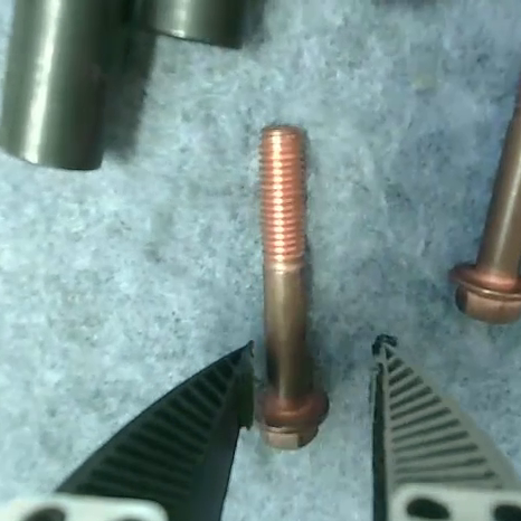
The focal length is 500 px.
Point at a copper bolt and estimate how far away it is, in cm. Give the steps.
Position in the image: (293, 407)
Opposite edges: (294, 128), (294, 447)
Size in pixels = 447 - 128 = 319 px
True size: about 7.5 cm
Distance from the camera = focal length * true size / size in pixels = 500 * 7.5 / 319 = 11.8 cm
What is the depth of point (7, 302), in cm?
11.3
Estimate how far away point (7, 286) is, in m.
0.112
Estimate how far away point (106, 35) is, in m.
0.084
